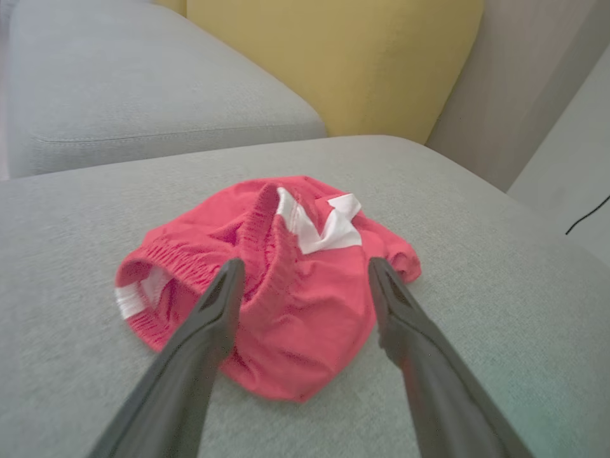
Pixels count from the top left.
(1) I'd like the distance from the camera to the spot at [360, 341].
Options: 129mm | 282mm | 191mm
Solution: 191mm
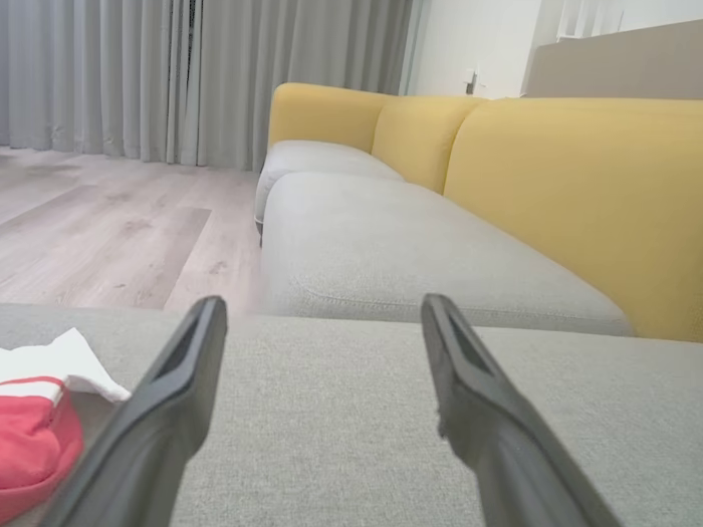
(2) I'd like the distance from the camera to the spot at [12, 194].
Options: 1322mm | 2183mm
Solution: 2183mm
